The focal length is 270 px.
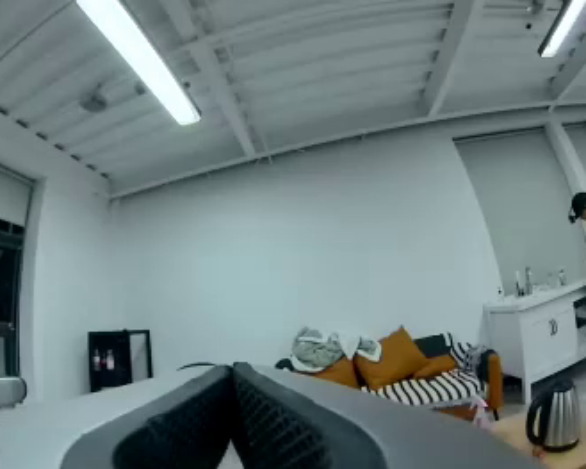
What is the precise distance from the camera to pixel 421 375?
82.26 inches

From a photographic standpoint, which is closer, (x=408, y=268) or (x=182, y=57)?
(x=182, y=57)

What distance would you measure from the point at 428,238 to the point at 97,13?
122.52 inches

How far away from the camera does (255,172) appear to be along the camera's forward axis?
9.955 ft

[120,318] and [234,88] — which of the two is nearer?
[234,88]

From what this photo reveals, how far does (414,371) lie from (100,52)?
3521 millimetres

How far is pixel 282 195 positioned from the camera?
2920 mm

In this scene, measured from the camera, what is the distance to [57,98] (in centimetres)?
159.5

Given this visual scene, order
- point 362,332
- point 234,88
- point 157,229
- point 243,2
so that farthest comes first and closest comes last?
1. point 157,229
2. point 362,332
3. point 234,88
4. point 243,2

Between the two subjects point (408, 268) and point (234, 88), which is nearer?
point (234, 88)

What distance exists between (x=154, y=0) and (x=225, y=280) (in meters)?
2.499

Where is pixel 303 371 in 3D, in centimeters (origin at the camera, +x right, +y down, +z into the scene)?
(12.2, 115.1, 216.6)

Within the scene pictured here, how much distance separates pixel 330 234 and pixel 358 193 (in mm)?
535

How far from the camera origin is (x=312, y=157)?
9.862ft

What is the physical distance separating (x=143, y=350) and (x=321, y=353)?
1.893 meters

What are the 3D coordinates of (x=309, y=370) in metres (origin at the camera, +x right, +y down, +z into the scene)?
(0.165, 1.129, 2.160)

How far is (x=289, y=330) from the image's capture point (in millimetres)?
2540

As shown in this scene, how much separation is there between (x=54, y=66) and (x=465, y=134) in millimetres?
4121

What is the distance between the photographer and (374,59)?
85.80 inches

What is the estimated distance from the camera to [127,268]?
2.864 metres

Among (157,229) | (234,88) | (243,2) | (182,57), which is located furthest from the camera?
(157,229)

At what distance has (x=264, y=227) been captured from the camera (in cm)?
284.3

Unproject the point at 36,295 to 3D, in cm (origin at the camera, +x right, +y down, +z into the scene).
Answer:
(-230.8, 58.6, 173.9)
